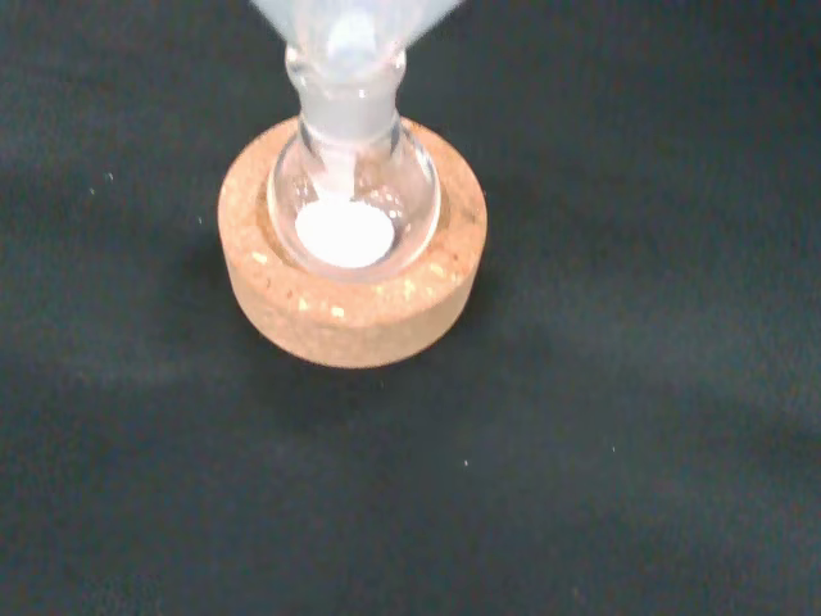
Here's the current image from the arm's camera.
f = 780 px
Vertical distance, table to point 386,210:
1.6 inches
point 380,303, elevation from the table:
1.1 inches
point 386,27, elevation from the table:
4.4 inches
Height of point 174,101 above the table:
0.0 inches
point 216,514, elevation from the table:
0.0 inches
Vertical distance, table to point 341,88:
3.5 inches
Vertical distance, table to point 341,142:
2.7 inches
